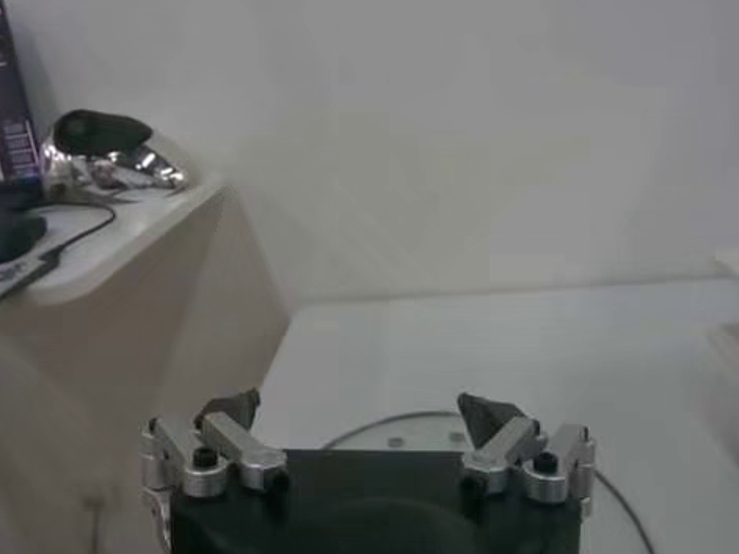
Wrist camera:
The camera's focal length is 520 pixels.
What is the depth value of the spot at (110, 283)? [centimetres] A rough figure will do. Answer in a sentence.
The camera is 80 cm from the spot at (110, 283).
I'd like the distance from the camera to the spot at (593, 413). [centimetres] A rough figure will do. Tell me briefly.
Roughly 49 cm from the viewpoint.
What is the distance between the camera and the spot at (644, 416)? [centimetres] A rough figure will do. Answer in a sentence.
The spot at (644, 416) sits about 48 cm away.
How far is the spot at (702, 220) from me, looking through this camera? [centimetres] A rough figure will do. Tell me briefly.
Somewhere near 66 cm.
what is distance of the spot at (468, 181) to the camera
[centimetres] A rough figure will do. Tell me briefly.
Depth: 67 cm.
